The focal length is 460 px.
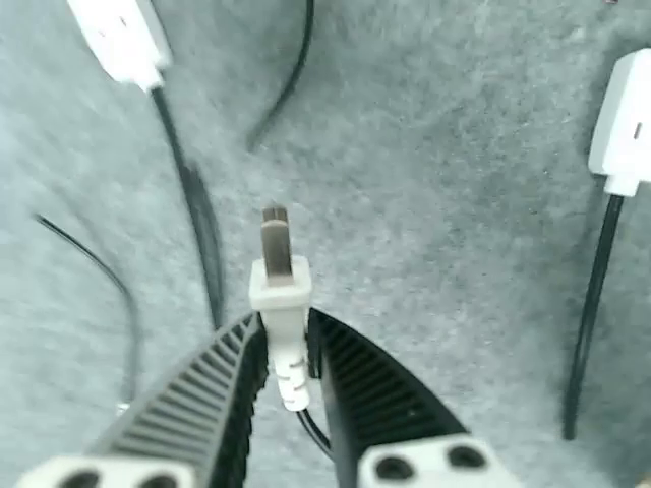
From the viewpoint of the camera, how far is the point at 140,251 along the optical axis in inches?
10.12

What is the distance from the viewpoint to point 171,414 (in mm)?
87

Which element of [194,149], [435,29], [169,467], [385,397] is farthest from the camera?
[194,149]

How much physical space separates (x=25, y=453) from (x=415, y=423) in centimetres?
32.6

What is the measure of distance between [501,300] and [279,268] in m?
0.156

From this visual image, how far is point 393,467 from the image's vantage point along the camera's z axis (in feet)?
0.246

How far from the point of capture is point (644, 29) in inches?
7.66

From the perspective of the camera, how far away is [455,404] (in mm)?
246

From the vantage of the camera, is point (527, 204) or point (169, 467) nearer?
point (169, 467)

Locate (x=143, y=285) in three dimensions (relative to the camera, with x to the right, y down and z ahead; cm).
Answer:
(-10.2, 2.2, 26.1)

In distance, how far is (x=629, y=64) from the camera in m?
0.186

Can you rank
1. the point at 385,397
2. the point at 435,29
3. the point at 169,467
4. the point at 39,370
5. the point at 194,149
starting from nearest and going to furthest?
the point at 169,467
the point at 385,397
the point at 435,29
the point at 194,149
the point at 39,370

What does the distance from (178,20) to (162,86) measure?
0.032 metres

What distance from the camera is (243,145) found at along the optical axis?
234 millimetres

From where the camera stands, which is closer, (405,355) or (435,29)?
(435,29)

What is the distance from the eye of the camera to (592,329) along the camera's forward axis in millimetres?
226

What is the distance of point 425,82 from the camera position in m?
0.212

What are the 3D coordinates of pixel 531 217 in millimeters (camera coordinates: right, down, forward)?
(99, -14, 219)

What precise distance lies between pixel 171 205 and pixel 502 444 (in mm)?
220

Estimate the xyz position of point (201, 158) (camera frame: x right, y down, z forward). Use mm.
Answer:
(-63, -46, 239)

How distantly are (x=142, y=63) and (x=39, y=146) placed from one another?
85mm

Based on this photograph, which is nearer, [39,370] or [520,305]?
[520,305]

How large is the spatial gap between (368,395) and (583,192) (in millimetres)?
172
